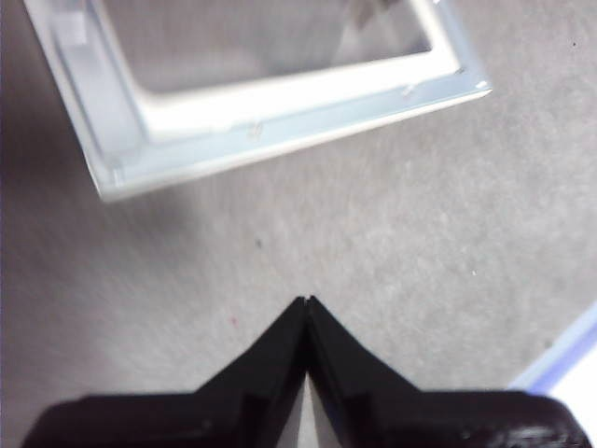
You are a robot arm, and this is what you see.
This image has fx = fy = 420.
Input: What's the distance between the point at [172, 372] and the point at [7, 126]? Report lengths in meters.
Output: ~0.153 m
Input: What's the distance between the point at [332, 152] and the point at [551, 96]? Report lengths in meters.
Output: ~0.287 m
Input: What's the distance between the point at [528, 222] and the point at [307, 421]? Report lengths in meters.
Output: ~0.269 m
Input: Give me the depth of the point at [551, 96]. Report lengths in meters.
Output: 0.443 m or so.
Input: The point at [172, 372] and the point at [561, 293]: which one is nearer to the camera?
Output: It looks like the point at [172, 372] is nearer.
Input: please estimate depth for the point at [332, 152]
Report lengths in meters.
Output: Estimated at 0.303 m.
Input: Give the depth of the point at [528, 222] relative to the camera. Report lengths in meters.
Output: Somewhere near 0.386 m.
